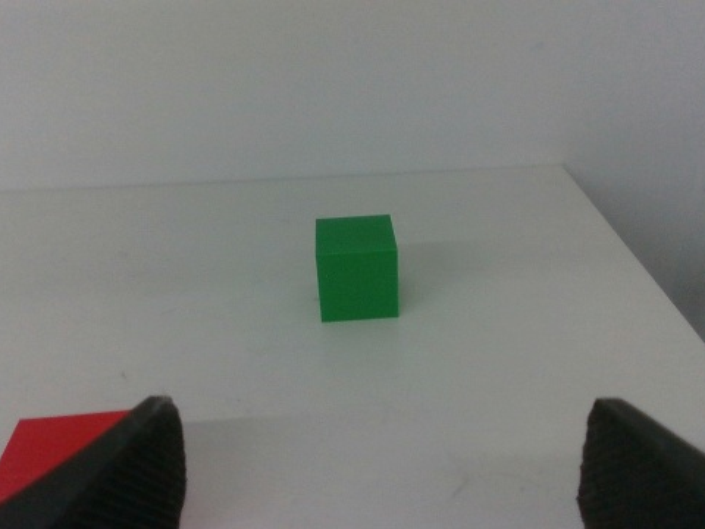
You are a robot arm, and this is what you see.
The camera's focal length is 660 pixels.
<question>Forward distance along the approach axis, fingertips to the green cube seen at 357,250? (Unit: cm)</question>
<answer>28.2</answer>
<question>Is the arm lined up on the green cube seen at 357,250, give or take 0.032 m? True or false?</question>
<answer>False.</answer>
